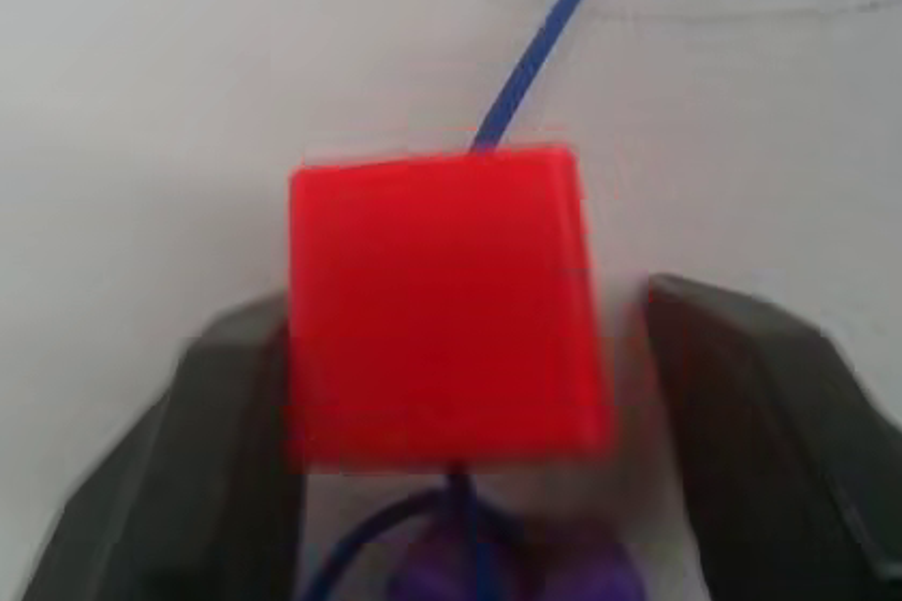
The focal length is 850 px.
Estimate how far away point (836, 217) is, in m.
0.106
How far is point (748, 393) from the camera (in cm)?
7.3
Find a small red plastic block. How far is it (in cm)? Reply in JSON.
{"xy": [443, 329], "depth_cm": 8.0}
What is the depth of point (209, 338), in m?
0.083
